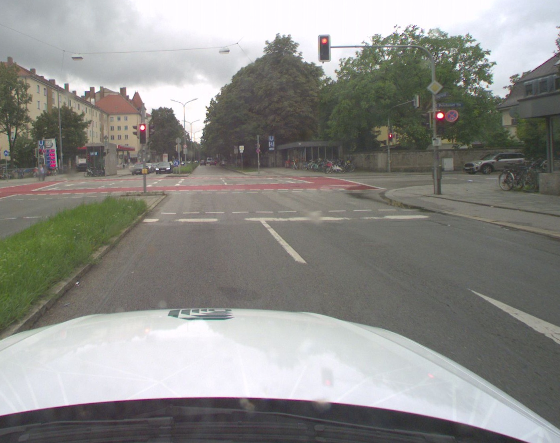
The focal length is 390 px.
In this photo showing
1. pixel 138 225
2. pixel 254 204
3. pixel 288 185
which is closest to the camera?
pixel 138 225

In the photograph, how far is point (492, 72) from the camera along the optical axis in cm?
3526

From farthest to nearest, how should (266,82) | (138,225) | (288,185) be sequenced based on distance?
(266,82) > (288,185) > (138,225)

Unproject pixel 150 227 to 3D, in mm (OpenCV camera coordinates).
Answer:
(-2957, 171, 8476)

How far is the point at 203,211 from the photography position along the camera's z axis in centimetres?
1139

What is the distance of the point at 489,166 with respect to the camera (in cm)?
3163

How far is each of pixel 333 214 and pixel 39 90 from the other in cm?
6880

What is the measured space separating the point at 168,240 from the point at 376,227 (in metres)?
4.55

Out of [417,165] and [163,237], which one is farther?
[417,165]

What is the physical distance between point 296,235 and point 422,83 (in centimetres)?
3180

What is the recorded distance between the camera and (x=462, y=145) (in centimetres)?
4296

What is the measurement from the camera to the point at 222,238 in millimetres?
7456

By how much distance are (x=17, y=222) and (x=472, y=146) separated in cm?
4312

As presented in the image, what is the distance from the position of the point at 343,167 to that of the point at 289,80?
22.6 meters

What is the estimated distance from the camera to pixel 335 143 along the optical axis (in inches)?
1615

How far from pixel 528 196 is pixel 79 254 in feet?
45.3

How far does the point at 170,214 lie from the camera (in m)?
10.6

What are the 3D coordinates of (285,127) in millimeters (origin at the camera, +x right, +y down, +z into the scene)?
(486, -12800, 53675)

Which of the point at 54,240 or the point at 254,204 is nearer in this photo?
the point at 54,240

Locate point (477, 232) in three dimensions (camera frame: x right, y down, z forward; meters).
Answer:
(3.72, 0.13, 8.82)

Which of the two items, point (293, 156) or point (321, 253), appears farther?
point (293, 156)

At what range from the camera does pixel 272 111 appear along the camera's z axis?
55.9 metres

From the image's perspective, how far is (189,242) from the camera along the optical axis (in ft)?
23.1
